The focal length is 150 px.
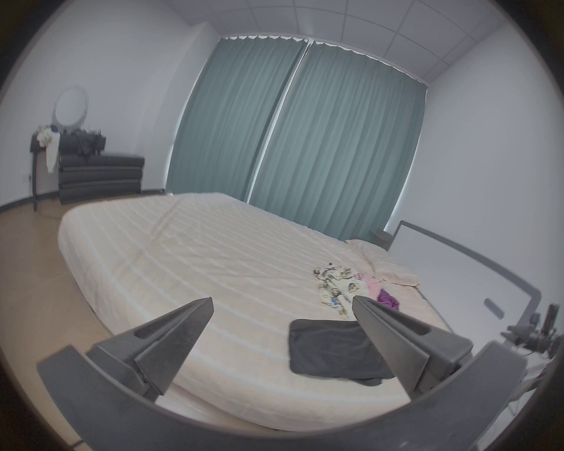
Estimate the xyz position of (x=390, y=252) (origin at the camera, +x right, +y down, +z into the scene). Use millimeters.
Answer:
(1126, 284, 1352)

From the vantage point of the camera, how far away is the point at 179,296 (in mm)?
340

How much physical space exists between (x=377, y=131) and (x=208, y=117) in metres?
2.27

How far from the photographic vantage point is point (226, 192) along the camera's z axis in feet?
6.50

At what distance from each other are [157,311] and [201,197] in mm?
1136

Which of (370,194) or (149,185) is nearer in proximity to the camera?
(370,194)

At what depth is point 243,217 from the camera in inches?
44.91

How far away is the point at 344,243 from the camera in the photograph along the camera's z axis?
1.42m

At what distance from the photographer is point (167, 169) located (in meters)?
2.07

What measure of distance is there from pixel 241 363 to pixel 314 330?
21.1cm

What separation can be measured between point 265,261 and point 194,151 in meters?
2.14

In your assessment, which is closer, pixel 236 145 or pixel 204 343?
pixel 204 343

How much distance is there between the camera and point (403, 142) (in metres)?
1.42

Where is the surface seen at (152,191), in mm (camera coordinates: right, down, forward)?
(-2169, -573, 2043)

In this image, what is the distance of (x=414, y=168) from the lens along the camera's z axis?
138.8 cm

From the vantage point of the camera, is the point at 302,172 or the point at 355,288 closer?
the point at 355,288

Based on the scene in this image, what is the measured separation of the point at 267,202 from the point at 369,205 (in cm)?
128.3

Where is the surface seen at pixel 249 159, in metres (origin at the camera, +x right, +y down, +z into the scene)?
(-0.400, -0.839, 1.818)

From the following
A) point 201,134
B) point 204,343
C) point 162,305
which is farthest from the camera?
point 201,134

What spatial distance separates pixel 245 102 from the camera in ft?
5.38

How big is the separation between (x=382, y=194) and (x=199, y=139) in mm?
2583

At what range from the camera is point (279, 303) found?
1.516 ft

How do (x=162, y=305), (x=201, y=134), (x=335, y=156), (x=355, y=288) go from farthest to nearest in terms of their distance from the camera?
1. (x=201, y=134)
2. (x=335, y=156)
3. (x=355, y=288)
4. (x=162, y=305)
